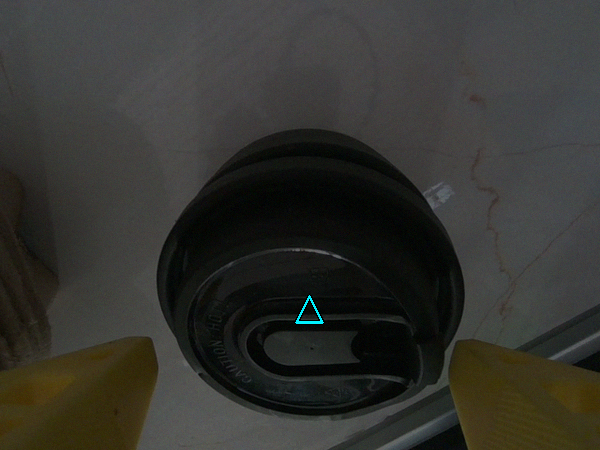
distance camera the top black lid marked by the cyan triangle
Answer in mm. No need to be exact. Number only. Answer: 91
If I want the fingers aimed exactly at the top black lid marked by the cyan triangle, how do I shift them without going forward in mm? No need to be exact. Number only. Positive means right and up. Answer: 1, 13
